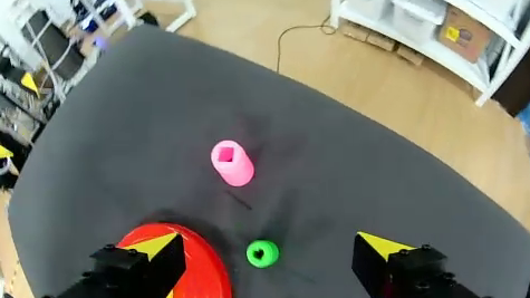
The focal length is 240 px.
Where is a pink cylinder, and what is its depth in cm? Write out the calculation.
Location: (231, 164)
Opposite edges: (217, 173), (246, 154)
Span in the image = sqrt((246 - 217)^2 + (173 - 154)^2) = 35 px
True span ≈ 3.7 cm
Depth = focal length * true span / span in the image = 240 * 3.7 / 35 = 25.4 cm
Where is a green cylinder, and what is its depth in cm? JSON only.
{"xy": [261, 255], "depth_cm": 21.3}
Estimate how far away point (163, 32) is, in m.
0.436
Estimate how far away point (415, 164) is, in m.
0.270
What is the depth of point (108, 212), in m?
0.287
